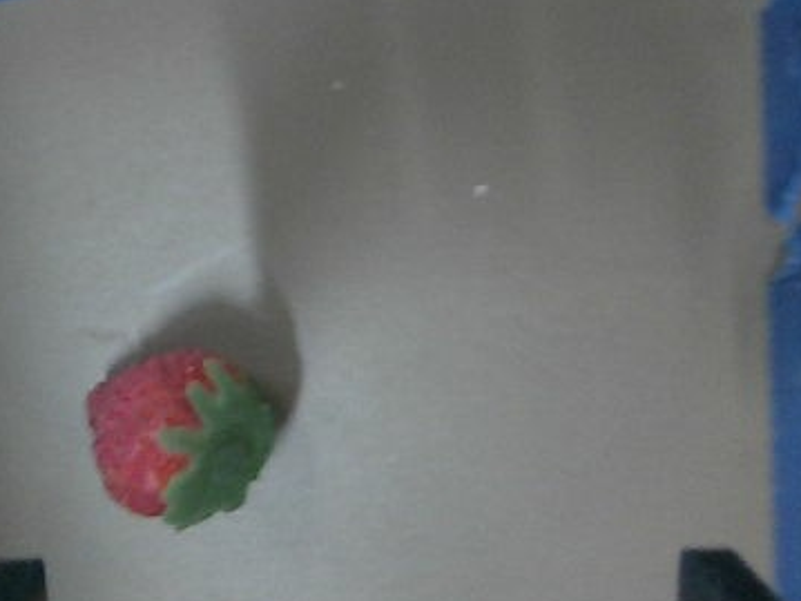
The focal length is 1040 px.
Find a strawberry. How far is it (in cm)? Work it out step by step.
Position in the image: (181, 427)
Opposite edges: (100, 467), (269, 405)
Size in the image = √((269 - 100)² + (467 - 405)²) = 180 px
True size ≈ 3.2 cm
Distance = focal length · true size / size in the image = 1040 · 3.2 / 180 = 18.5 cm
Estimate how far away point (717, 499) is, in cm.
19.0
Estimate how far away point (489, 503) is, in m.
0.198
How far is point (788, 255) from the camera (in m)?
0.180
